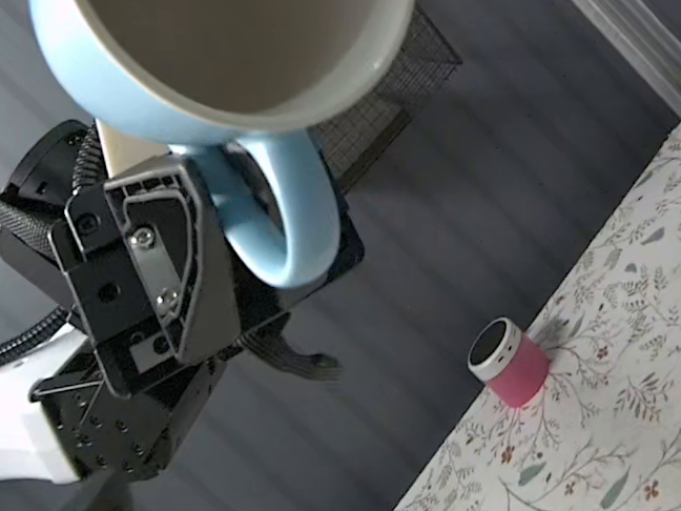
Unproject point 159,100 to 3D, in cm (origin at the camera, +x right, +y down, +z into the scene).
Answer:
(-3.7, -3.1, 14.9)

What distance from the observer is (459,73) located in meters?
0.850

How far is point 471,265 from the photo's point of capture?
0.877 meters

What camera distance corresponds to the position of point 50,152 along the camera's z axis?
1.096 feet

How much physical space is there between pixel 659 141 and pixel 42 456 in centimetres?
79.1

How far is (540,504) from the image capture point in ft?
1.966

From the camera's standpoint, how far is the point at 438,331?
2.888ft

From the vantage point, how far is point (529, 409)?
70.2 cm

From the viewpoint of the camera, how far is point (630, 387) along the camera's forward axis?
23.16 inches

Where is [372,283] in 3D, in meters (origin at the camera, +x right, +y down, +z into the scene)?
(0.041, 0.025, 0.865)

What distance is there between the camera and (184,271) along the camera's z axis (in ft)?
0.781

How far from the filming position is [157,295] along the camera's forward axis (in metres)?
0.249

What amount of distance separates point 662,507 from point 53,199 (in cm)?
41.5

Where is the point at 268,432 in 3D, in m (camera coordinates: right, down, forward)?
(-0.075, 0.176, 0.868)

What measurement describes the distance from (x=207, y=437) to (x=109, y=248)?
633mm
